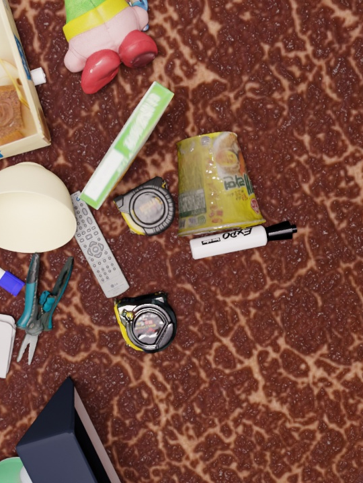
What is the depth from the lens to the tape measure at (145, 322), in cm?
75.2
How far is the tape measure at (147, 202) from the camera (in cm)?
73.5
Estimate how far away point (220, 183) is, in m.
0.653
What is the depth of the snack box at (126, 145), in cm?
66.0
